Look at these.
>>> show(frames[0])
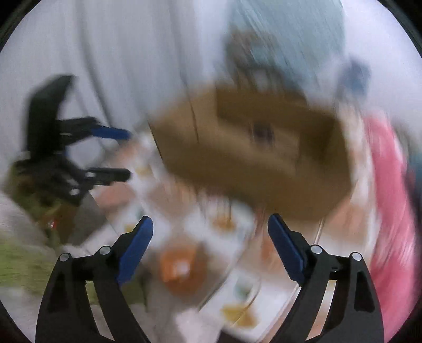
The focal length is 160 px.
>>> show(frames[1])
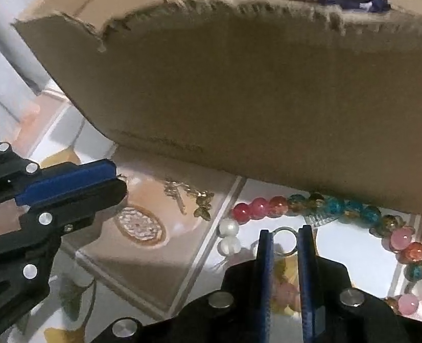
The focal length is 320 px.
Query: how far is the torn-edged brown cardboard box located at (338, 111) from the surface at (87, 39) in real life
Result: 0.091 meters.
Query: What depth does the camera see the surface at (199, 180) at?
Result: 0.177 meters.
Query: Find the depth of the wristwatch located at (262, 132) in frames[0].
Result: 0.371 meters.
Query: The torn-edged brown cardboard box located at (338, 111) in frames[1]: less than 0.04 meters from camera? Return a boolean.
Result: False
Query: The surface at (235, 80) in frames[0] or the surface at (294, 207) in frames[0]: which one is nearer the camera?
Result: The surface at (294, 207) in frames[0].
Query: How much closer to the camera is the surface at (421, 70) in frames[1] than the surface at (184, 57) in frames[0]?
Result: 1.264 meters.
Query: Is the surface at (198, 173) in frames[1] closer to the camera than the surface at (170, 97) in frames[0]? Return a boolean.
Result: True
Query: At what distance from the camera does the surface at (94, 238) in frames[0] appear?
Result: 0.240 meters.
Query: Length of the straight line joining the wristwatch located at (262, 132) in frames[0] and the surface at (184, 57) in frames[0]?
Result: 1.505 meters.
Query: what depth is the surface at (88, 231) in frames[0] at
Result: 0.250 meters.
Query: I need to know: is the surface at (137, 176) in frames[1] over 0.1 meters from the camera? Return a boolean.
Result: True
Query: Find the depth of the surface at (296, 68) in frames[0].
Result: 1.257 meters.
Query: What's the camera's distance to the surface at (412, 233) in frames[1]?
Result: 0.121 meters.
